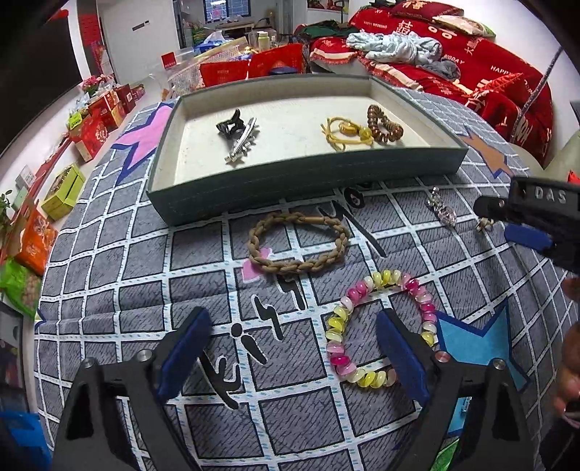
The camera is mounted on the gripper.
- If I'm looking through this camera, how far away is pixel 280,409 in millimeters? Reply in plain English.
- Maybe 91 mm.
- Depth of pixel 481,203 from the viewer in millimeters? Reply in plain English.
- Somewhere near 134 mm.
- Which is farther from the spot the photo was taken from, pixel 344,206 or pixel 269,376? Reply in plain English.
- The farther one is pixel 344,206.
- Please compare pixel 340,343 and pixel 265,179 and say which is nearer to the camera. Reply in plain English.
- Pretty sure it's pixel 340,343.
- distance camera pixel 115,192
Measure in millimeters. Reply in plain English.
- 175 mm, roughly.
